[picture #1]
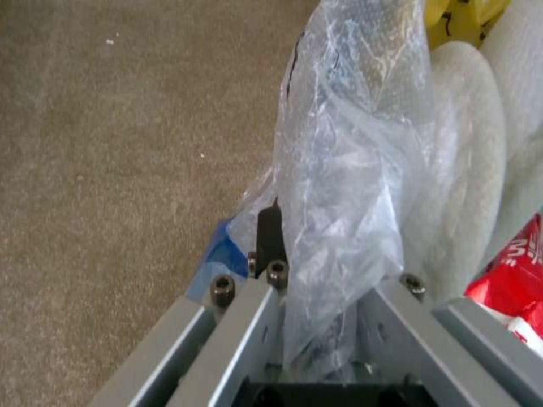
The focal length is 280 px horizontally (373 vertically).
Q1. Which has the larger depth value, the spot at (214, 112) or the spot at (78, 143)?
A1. My answer is the spot at (214, 112).

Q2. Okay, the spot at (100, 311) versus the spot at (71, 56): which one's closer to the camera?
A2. The spot at (100, 311), by the look of it.

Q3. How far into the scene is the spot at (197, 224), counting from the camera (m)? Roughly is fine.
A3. 0.37 m.

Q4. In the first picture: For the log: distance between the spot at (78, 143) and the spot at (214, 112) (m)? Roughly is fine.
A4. Straight line: 0.20 m.

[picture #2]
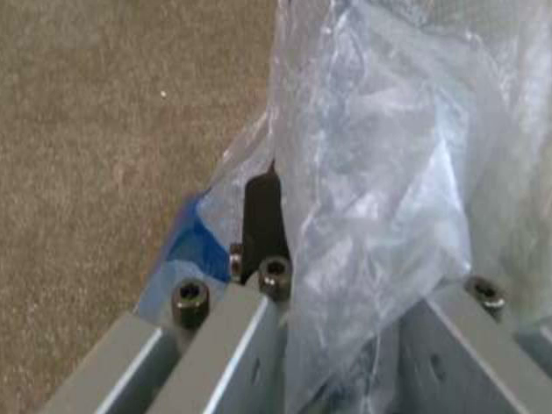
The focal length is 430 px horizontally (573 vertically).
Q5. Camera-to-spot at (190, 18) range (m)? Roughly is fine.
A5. 0.46 m or so.

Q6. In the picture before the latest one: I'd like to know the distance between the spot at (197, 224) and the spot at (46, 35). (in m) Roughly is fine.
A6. About 0.36 m, straight-line.

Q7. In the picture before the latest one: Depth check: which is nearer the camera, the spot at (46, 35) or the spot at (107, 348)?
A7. That's the spot at (107, 348).

